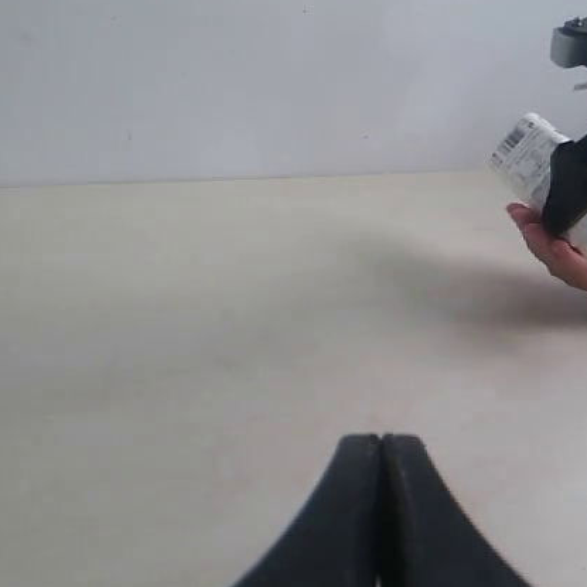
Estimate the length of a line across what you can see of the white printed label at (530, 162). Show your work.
True size ~ 5.5 cm
Endpoints: (510, 188), (556, 130)
Apparent size = sqrt((556 - 510)**2 + (188 - 130)**2) = 74 px
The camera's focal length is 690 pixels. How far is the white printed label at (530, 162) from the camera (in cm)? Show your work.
Depth = focal length * true size / apparent size = 690 * 5.5 / 74 = 51.3 cm
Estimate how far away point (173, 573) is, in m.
0.32
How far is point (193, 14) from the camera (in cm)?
59.2
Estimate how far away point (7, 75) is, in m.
0.55
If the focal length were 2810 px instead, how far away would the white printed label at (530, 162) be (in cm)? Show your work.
Depth = focal length * true size / apparent size = 2810 * 5.5 / 74 = 208.9 cm
